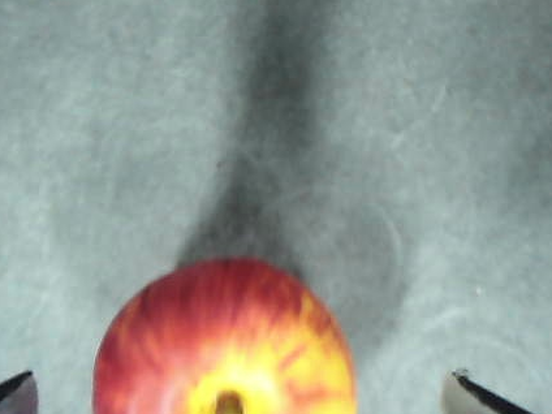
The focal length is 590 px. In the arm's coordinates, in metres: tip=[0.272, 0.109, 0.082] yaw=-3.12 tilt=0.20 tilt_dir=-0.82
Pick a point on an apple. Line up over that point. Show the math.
Apple: at (225, 391)
Where the gripper would land: (252, 367)
Gap right in the picture ≈ -0.007 m
Gap up in the picture ≈ -0.008 m
Picture right, in the arm's axes = (cos(yaw), sin(yaw)) = (cos(-3.12), sin(-3.12)) = (-1.000, -0.022)
Picture up, in the arm's axes = (-sin(yaw), cos(yaw)) = (0.022, -1.000)
Move = gap right × picture right + gap up × picture up = -0.007 × (-1.000, -0.022) + (-0.008) × (0.022, -1.000) = (0.007, 0.008) m
New position = tip + move = (0.272, 0.109) + (0.007, 0.008) = (0.279, 0.117) m
Length of the move = √(0.007² + 0.008²) = 0.011 m
Lined up already (within 0.02 m)? 0.011 < 0.02, so yes
